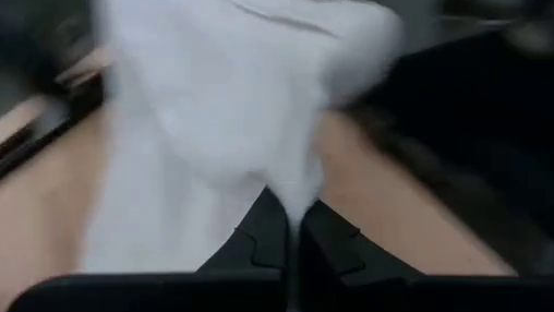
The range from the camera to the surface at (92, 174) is 62.4 cm.
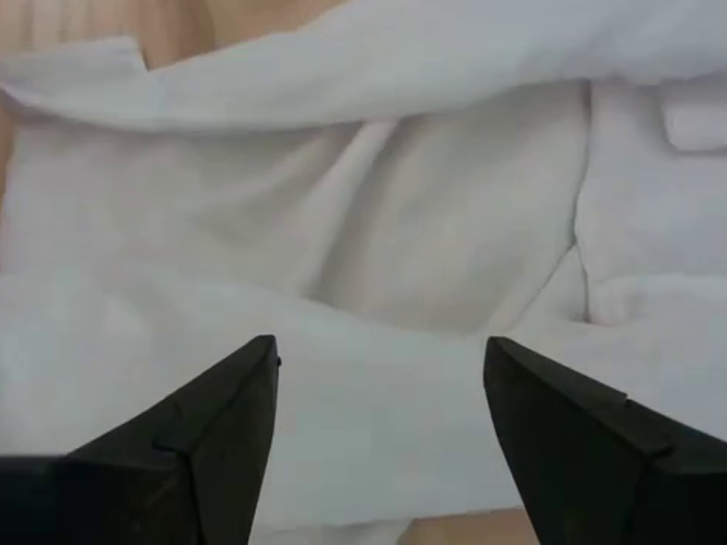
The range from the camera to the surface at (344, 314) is 22.8 cm.
